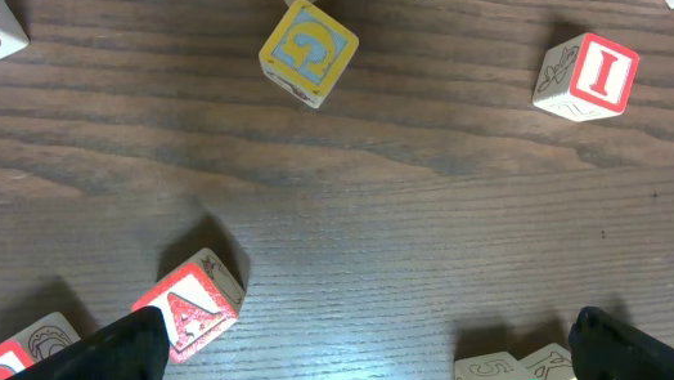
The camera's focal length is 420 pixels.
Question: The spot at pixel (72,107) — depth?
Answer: approximately 18.7 cm

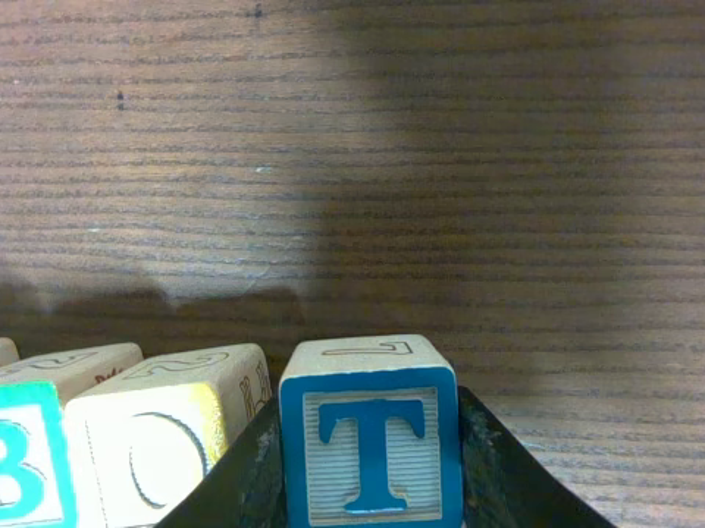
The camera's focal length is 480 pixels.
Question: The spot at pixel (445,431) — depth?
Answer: approximately 8.0 cm

